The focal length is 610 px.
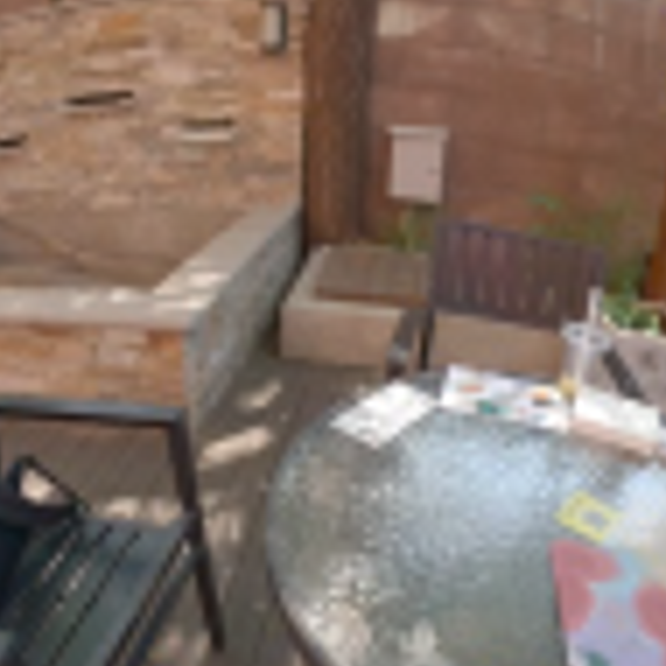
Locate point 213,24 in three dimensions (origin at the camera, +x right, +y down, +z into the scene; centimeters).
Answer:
(-67.2, -186.1, 324.4)

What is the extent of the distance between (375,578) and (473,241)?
3.904 feet

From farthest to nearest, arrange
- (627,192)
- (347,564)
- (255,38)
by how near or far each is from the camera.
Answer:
(627,192)
(255,38)
(347,564)

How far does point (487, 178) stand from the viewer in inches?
143.21

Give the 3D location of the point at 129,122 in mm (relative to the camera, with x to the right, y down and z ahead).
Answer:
(-1236, -1367, 3546)

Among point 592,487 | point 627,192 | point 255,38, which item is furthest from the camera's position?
point 627,192

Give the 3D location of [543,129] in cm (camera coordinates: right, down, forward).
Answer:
(125.9, -129.2, 346.2)

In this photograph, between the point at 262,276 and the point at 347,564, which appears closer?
the point at 347,564

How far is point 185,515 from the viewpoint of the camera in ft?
3.673

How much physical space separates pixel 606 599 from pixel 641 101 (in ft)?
11.794

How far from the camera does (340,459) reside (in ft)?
2.675

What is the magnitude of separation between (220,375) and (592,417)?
1.715 meters

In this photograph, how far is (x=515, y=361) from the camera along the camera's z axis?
2631 mm

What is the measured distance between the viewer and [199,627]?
1346mm

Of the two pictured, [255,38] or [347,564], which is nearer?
[347,564]

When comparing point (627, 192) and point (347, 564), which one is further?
point (627, 192)

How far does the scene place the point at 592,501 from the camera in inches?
29.79

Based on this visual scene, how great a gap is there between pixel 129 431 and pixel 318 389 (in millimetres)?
776

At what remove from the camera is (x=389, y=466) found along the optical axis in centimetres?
80.5

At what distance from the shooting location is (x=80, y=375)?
82.99 inches

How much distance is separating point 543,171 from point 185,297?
97.15 inches

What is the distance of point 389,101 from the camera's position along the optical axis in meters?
3.541

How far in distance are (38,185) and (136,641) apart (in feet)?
12.020
